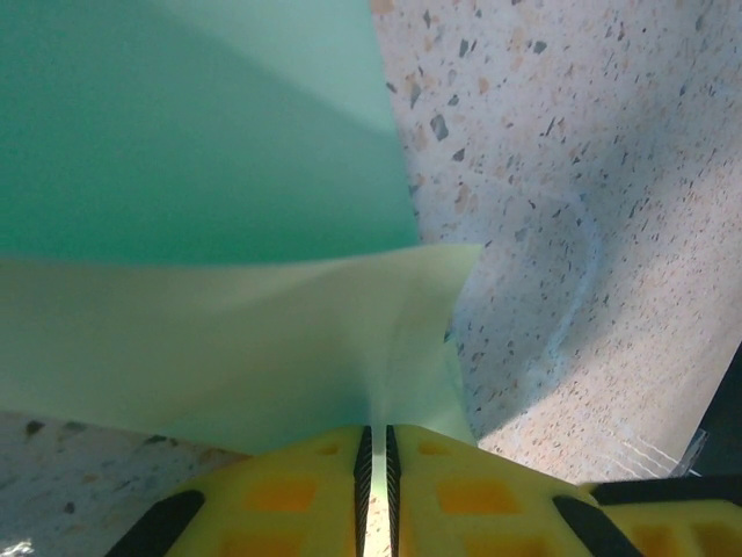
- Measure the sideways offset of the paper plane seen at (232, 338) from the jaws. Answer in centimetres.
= left 2.1
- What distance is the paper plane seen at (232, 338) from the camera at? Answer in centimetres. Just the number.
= 6.5
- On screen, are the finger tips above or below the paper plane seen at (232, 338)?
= below
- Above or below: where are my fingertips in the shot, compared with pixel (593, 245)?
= below
